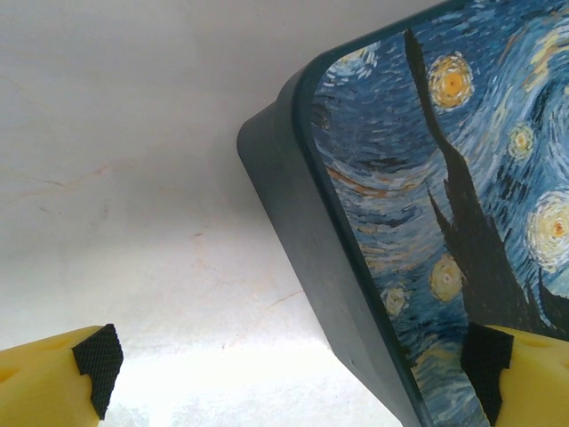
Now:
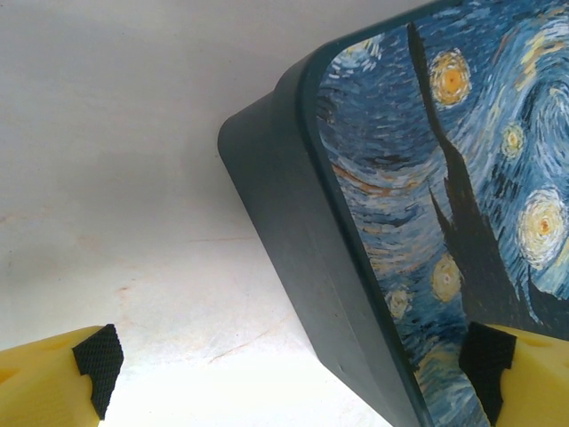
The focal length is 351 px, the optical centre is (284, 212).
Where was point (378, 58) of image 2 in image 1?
moved
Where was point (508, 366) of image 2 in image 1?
on the gripper
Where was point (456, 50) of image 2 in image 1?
moved
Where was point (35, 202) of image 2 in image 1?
[123, 157]
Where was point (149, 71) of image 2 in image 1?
[214, 38]
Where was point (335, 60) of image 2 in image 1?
moved
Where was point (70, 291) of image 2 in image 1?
[154, 236]
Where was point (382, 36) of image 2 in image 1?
moved
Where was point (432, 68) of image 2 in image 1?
moved
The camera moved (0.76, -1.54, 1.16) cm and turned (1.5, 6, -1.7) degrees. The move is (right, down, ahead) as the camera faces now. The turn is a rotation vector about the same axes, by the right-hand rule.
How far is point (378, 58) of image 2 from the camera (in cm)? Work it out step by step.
Match in image 1: it moved, so can't triangulate
Depth ~ 7.2 cm
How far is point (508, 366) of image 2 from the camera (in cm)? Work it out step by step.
Match in image 1: it moves with the camera, so can't triangulate
Depth ~ 7.7 cm
